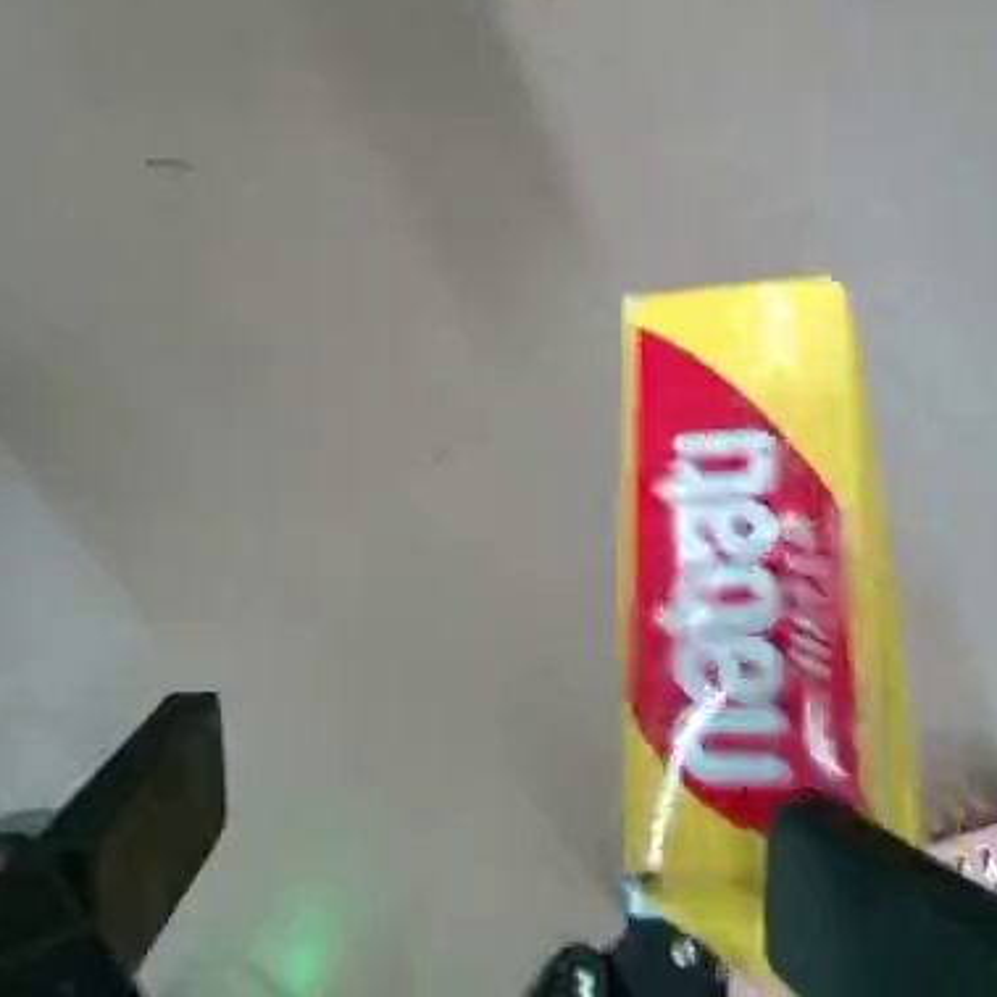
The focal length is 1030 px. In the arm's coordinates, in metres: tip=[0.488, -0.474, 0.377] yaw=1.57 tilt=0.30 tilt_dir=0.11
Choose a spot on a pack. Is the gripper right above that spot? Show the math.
Pack: pixel (751, 577)
Going straight down, the gripper lands at: (551, 163)
Error right in the image: about 0.034 m
Error up in the image: about 0.019 m, ignoring height (the point only appears below the landing spot because of the viewpoint)
Image right, in the arm's axes = (cos(yaw), sin(yaw)) = (cos(1.57), sin(1.57)) = (0.001, 1.000)
Image up, in the arm's axes = (-sin(yaw), cos(yaw)) = (-1.000, 0.001)
Move = error right * image right + error up * image up = 0.034 * (0.001, 1.000) + 0.019 * (-1.000, 0.001) = (-0.019, 0.034) m
Target = tip + move = (0.488, -0.474) + (-0.019, 0.034) = (0.469, -0.440) m
Distance to move = sqrt((-0.019)^2 + 0.034^2) = 0.039 m
Lined up (within 0.02 m)? 0.039 >= 0.02, so no
